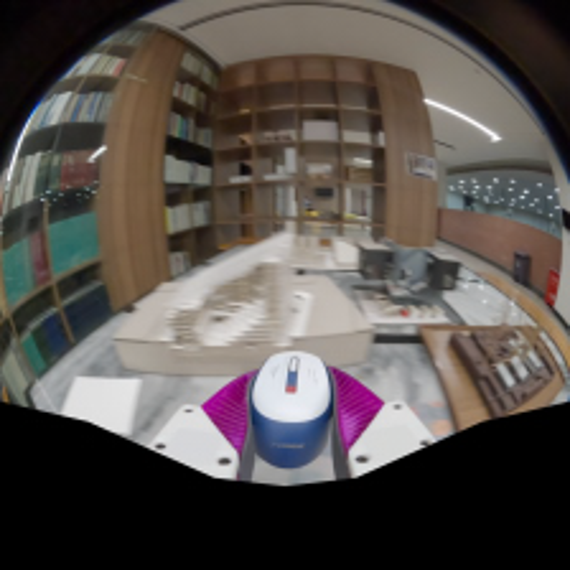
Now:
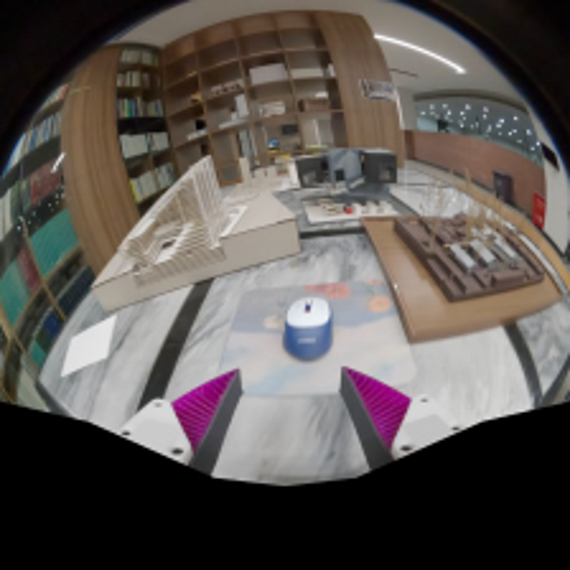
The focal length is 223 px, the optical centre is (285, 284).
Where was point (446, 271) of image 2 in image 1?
[493, 392]
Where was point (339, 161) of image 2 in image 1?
[407, 261]
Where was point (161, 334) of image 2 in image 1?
hidden
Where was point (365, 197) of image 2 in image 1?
[421, 300]
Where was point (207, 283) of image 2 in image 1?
hidden
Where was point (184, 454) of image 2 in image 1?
on the gripper
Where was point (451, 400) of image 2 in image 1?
out of view
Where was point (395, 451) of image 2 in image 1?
on the gripper
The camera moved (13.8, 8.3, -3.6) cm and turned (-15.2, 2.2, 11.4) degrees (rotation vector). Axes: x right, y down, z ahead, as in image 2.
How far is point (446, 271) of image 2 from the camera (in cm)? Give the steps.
Match in image 1: (493, 392)
Lens distortion: too large to triangulate
Estimated depth ≈ 32.5 cm
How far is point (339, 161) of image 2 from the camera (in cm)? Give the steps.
Match in image 1: (407, 261)
Lens distortion: too large to triangulate
Estimated depth ≈ 57.9 cm
